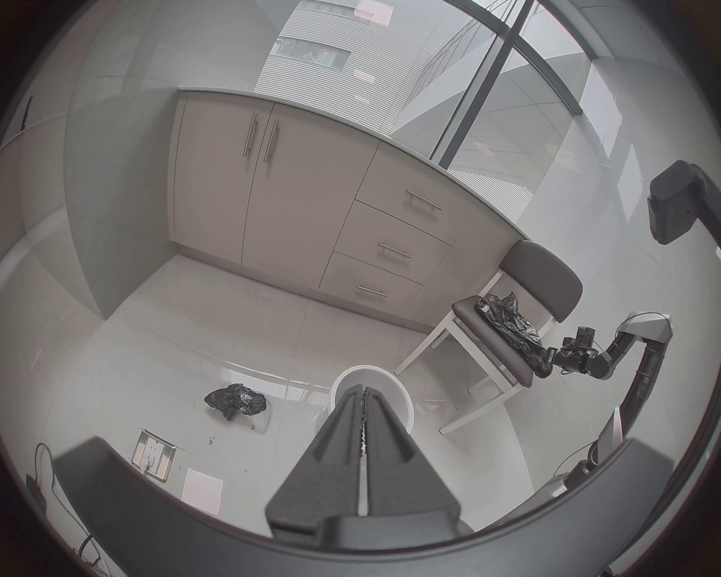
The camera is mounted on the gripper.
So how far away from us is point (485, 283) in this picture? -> The depth is 35.2 in.
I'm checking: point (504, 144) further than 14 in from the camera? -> Yes.
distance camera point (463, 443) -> The camera is 26.3 in from point (463, 443).
